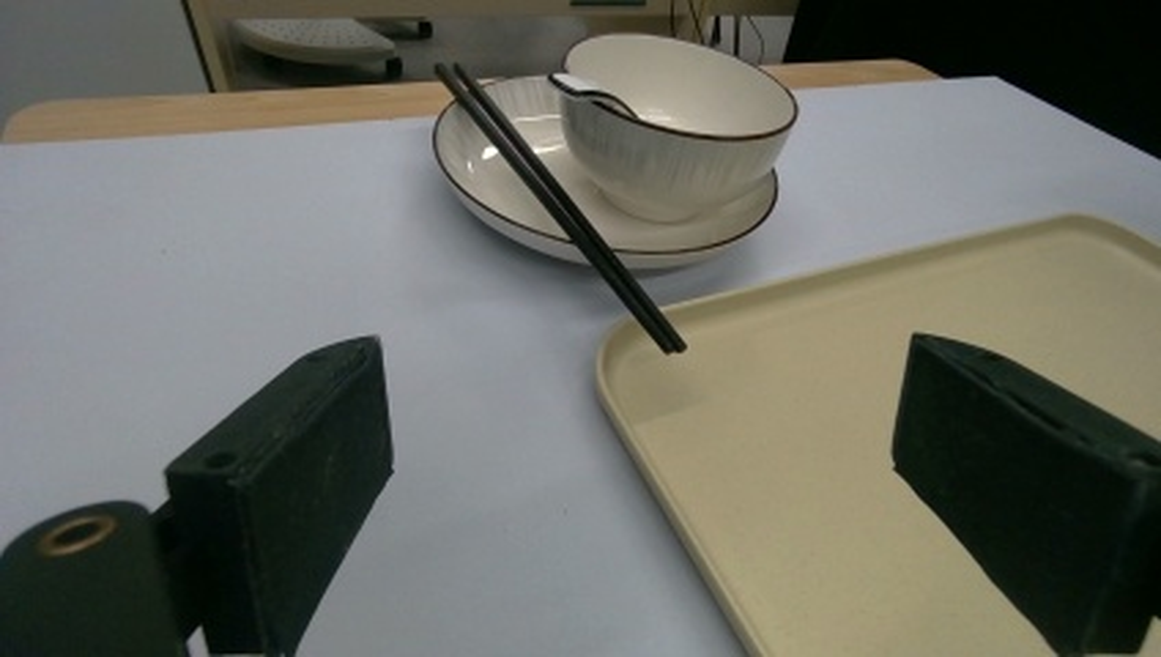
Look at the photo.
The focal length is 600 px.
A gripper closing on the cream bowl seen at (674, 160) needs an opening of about 10.0 cm.
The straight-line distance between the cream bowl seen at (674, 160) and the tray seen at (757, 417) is 11.2 cm.
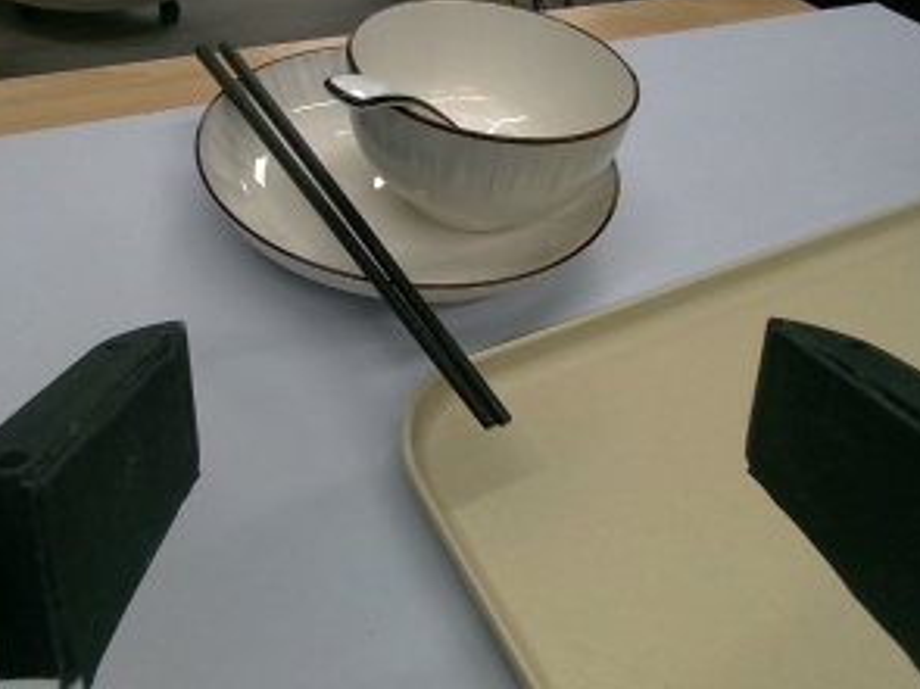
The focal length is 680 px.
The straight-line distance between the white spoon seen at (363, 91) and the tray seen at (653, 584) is 17.1 cm.
